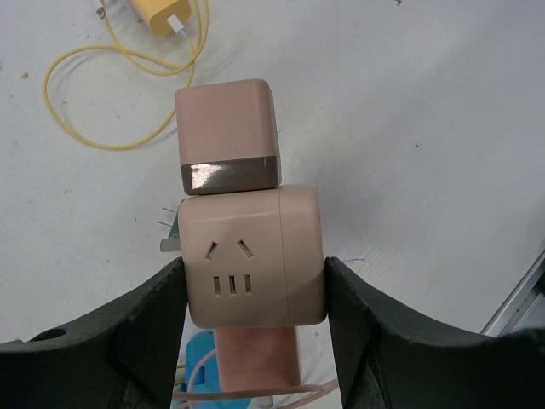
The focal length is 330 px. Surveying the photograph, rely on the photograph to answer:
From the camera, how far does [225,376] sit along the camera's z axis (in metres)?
0.148

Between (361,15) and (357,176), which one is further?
(361,15)

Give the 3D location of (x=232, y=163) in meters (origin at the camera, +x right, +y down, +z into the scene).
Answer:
(-0.018, -0.018, 0.132)

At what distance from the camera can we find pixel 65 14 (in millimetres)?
334

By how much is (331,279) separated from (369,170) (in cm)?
22.4

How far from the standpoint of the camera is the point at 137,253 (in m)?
0.303

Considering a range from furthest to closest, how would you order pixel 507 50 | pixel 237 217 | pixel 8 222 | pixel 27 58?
pixel 507 50 > pixel 27 58 > pixel 8 222 > pixel 237 217

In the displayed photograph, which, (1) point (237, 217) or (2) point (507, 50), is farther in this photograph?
(2) point (507, 50)

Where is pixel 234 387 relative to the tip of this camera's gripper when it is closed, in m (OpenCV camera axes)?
(-0.011, 0.057, 0.001)

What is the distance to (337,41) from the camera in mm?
350

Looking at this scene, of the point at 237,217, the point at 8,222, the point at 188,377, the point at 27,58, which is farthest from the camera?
the point at 27,58

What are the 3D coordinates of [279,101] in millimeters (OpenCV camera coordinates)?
(2, -106, 335)

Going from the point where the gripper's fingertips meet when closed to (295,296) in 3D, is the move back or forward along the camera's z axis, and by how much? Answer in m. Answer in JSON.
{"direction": "back", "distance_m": 0.020}

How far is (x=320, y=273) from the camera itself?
0.129 metres

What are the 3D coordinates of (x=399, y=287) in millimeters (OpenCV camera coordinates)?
(116, 76, 314)

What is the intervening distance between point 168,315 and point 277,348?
53 mm

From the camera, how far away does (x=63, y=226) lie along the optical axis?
30.2cm

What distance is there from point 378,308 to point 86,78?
14.05 inches

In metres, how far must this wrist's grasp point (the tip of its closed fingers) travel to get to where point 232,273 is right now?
0.021

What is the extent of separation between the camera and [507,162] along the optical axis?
1.118 ft

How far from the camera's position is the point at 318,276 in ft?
0.420

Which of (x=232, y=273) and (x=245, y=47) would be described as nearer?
(x=232, y=273)

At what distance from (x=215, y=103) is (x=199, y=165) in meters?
0.026

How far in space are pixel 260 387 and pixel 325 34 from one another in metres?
0.338

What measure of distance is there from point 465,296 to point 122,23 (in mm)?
438

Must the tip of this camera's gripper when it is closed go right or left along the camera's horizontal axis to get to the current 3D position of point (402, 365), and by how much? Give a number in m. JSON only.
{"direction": "right", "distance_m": 0.031}

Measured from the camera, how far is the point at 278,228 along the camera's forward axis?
0.126m
